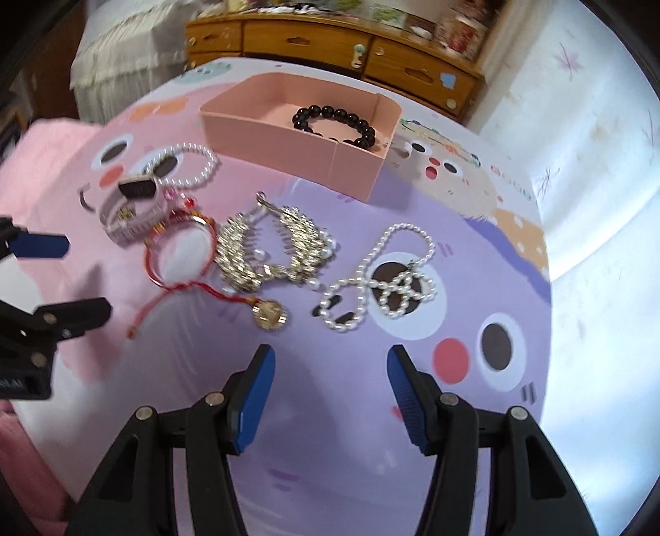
Input: Quick one: pixel (x=216, y=382) nearer the lens than pixel (x=465, y=418)?
(A) No
(B) Yes
Output: A
Input: Quick one: pixel (x=512, y=252) nearer the lens than pixel (x=239, y=268)?
(A) Yes
(B) No
Output: B
Input: Quick one: pixel (x=151, y=251) nearer the lens than pixel (x=310, y=70)?
(A) No
(B) Yes
Output: B
Input: What's the camera's distance to pixel (x=173, y=258)?
(A) 8.5 cm
(B) 15.5 cm
Output: B
Input: How far does pixel (x=310, y=70) sit from pixel (x=151, y=251)?
(A) 40.5 cm
(B) 20.5 cm
(C) 80.0 cm
Output: A
Input: how far is it pixel (x=216, y=382) to pixel (x=465, y=418)
(A) 6.8 cm
(B) 12.9 cm
Output: B
